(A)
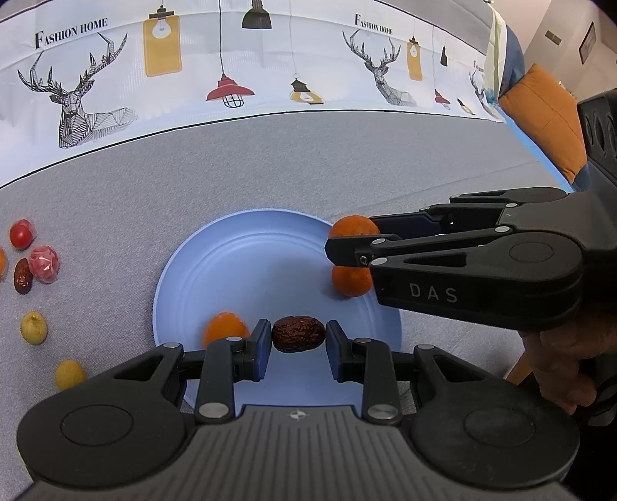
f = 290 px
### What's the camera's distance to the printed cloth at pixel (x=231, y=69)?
about 39 centimeters

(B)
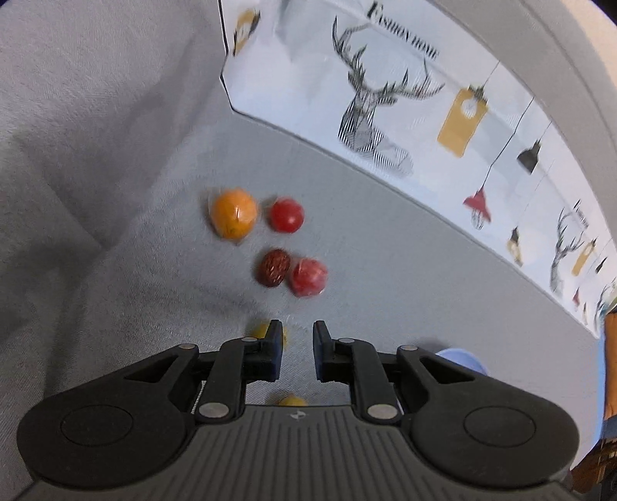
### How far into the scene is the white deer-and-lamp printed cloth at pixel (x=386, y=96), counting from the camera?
about 35 centimeters

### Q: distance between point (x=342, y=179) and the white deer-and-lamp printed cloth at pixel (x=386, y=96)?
about 17 centimeters

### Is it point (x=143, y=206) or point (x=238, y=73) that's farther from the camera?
point (x=238, y=73)

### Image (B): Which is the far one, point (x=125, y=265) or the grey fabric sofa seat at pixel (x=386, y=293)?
the grey fabric sofa seat at pixel (x=386, y=293)

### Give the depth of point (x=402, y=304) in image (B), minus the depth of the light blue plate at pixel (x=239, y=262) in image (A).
4 centimeters

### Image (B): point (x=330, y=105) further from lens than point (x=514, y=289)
no

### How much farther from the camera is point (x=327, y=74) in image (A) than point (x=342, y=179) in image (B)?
17 centimeters

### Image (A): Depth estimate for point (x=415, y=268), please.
about 10 centimeters

